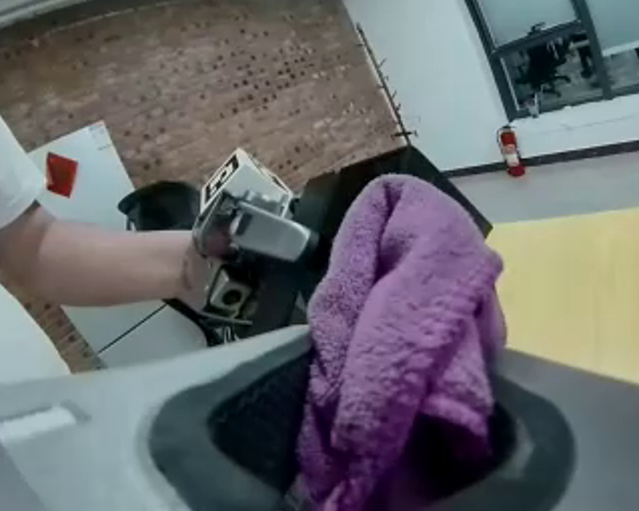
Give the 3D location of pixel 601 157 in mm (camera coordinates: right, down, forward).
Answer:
(2081, -630, 1591)

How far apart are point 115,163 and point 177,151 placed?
68.4 centimetres

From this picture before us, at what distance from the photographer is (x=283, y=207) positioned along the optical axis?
0.946 ft

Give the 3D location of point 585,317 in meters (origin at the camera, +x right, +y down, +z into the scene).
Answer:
(0.340, 0.100, 0.315)

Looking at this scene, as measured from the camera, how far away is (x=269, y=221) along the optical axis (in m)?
0.209

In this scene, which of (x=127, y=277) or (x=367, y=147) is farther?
(x=367, y=147)

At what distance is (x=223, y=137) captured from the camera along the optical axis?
1.861 meters

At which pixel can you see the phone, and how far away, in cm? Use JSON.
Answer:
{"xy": [265, 229], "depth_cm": 21.0}

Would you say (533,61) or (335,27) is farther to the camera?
(335,27)

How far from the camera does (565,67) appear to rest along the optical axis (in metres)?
1.561

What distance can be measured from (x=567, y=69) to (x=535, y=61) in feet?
0.885

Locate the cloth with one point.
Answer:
(397,321)

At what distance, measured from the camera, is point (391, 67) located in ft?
7.844

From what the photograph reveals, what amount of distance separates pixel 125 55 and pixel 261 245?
79.62 inches

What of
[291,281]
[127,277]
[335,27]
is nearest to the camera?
[291,281]

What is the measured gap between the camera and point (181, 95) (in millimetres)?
1666

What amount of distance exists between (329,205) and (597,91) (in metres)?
2.707

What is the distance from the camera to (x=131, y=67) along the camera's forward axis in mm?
1473

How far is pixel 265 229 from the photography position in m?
0.210
